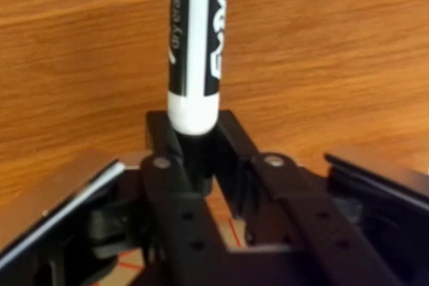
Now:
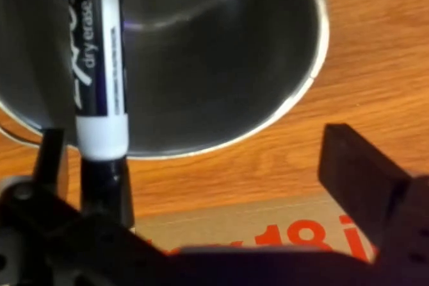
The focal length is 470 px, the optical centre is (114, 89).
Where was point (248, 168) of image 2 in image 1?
out of view
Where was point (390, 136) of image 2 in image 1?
hidden
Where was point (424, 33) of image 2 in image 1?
[62, 81]
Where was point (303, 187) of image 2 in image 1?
hidden
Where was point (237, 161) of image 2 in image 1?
out of view
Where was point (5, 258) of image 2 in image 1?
on the gripper
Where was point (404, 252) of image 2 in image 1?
on the gripper
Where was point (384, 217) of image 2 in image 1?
on the gripper
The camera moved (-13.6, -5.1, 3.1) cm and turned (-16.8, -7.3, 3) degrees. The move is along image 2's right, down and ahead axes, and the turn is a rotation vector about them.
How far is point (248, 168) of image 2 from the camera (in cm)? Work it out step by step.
In image 1: out of view, so can't triangulate
Depth: about 27.6 cm
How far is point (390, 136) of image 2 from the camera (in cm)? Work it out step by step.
In image 1: hidden, so can't triangulate
Depth: about 25.4 cm
